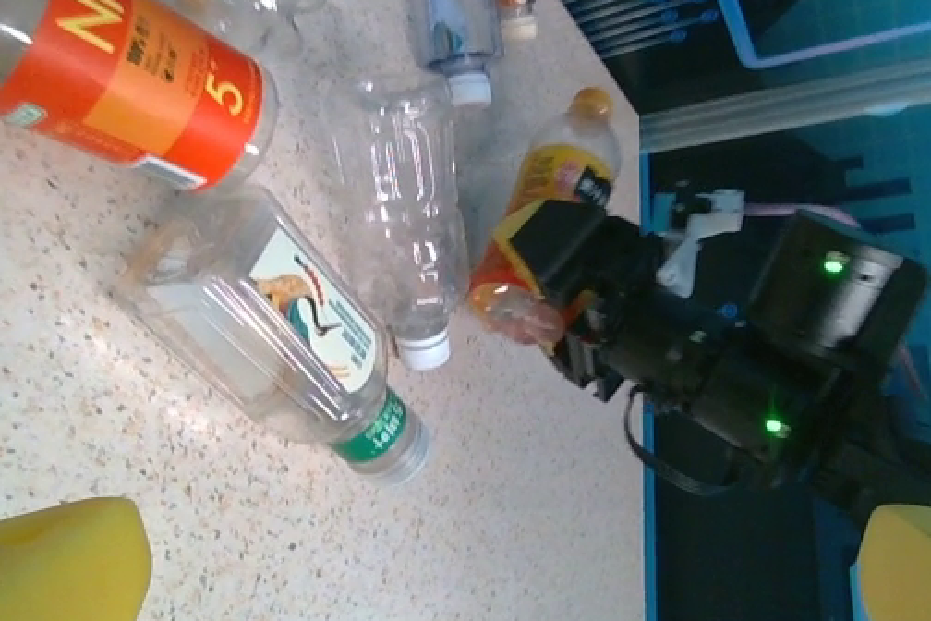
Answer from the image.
> Consider the orange-labelled bottle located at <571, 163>. Is the white cap located at <427, 353> to its right or its left in the image?
left
> Which way, left or right, should the green label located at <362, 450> be dragged across the image to reach the orange-labelled bottle?
right
> Direction in the image for moving the white cap located at <427, 353> to the orange-labelled bottle? Answer up or down.
up
> Which vertical direction in the frame gets the orange-labelled bottle over to the green label?
down
